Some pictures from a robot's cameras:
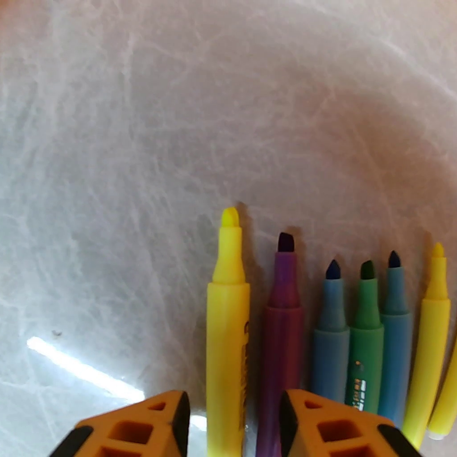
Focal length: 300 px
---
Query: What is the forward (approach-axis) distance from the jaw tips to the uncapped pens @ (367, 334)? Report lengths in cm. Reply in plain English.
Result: Something like 1.7 cm.
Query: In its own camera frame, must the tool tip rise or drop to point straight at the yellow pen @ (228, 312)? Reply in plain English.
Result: Shift up.
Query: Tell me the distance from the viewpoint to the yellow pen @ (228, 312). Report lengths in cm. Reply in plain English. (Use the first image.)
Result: I'd estimate 9.9 cm.
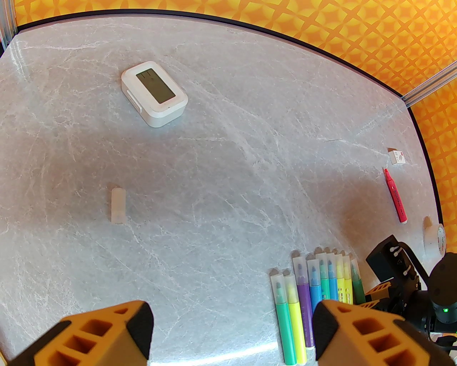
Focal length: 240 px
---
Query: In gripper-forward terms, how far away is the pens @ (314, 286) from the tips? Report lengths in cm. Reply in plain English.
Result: I'd say 12.5 cm.
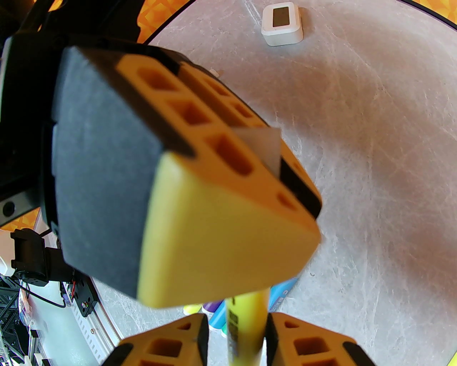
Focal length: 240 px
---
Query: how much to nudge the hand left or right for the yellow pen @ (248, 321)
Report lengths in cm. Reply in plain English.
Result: 0.4 cm right, approximately.
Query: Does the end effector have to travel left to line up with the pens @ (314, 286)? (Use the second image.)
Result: No
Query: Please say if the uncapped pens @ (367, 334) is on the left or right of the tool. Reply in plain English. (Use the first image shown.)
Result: Right, no doubt.
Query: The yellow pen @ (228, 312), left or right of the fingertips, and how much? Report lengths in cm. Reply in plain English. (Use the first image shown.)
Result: Just about 0.2 cm left.
